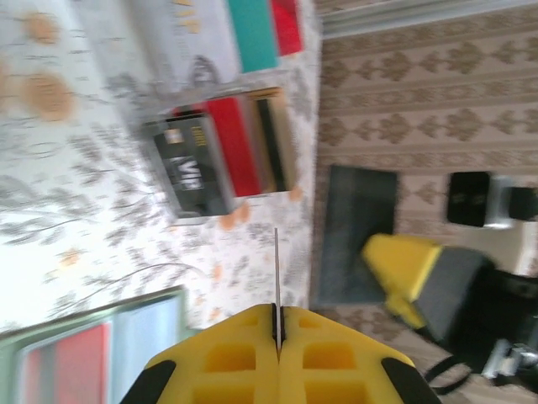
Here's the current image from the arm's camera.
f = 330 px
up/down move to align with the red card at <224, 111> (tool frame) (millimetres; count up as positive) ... 26
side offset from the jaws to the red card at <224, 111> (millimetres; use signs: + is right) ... -38
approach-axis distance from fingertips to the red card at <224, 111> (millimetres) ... 184
